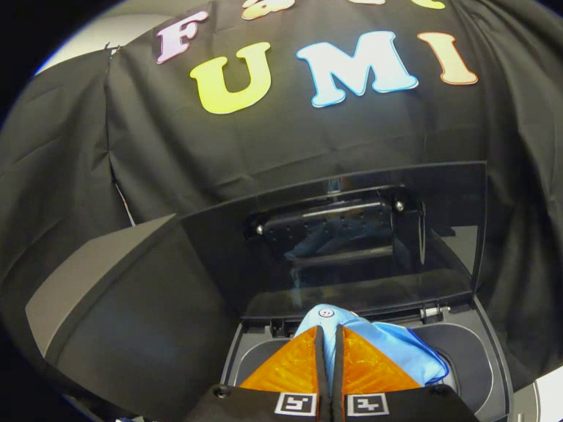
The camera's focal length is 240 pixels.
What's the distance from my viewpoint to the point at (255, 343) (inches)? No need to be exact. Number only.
12
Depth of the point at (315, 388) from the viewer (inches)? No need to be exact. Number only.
3
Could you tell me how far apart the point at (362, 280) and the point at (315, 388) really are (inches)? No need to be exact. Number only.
9
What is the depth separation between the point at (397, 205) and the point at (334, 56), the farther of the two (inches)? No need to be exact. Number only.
16
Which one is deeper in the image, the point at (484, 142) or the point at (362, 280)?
point at (484, 142)
